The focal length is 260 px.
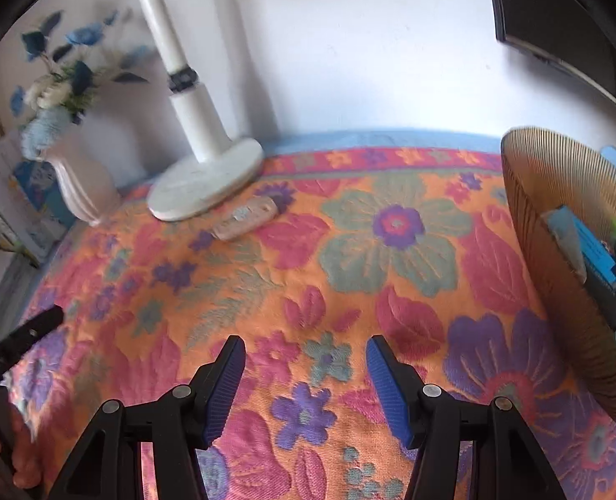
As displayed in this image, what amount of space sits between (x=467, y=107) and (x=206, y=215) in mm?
372

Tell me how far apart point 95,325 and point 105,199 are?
23.5 cm

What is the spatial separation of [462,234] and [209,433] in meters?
0.188

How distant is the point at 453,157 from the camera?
234 millimetres

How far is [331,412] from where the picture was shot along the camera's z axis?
0.104 m

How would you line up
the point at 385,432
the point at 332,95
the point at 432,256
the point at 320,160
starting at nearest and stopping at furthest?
the point at 385,432
the point at 432,256
the point at 320,160
the point at 332,95

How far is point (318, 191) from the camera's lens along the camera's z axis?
0.223 meters

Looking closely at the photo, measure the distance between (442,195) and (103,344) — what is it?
0.311 metres

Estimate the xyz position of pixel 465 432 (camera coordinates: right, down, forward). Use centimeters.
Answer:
(5.0, 5.5, 5.3)

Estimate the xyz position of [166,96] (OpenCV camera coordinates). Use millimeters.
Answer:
(-215, -245, 301)

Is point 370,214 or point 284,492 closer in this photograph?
point 284,492

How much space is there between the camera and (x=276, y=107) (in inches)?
12.77

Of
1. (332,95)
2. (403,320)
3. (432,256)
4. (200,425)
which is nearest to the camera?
(200,425)

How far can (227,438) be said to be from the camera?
0.099 metres

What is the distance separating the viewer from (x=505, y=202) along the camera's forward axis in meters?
0.177

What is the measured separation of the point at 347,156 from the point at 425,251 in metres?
0.141

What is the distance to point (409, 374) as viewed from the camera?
0.259 feet

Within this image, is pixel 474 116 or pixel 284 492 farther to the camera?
pixel 474 116

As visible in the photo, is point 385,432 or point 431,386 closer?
point 431,386

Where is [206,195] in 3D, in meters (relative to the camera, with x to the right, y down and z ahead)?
(-0.099, -0.055, 0.235)

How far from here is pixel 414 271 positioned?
14.9cm

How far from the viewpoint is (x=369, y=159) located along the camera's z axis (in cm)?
24.4

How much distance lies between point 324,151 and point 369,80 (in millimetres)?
133
